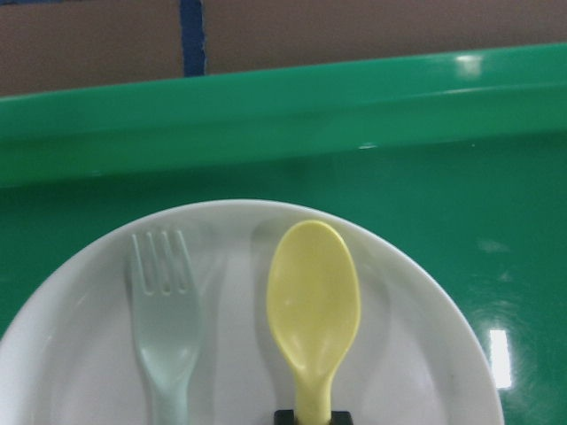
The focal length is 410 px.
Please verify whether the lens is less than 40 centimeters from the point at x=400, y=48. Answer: yes
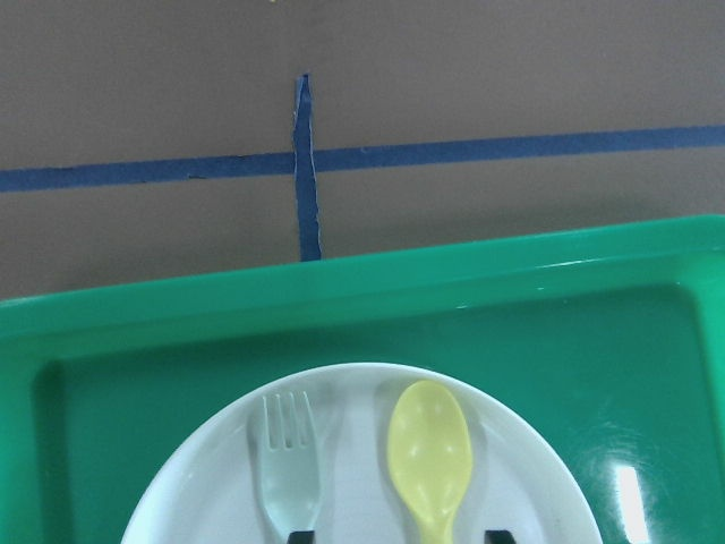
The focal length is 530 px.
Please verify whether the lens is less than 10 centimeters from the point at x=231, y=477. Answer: no
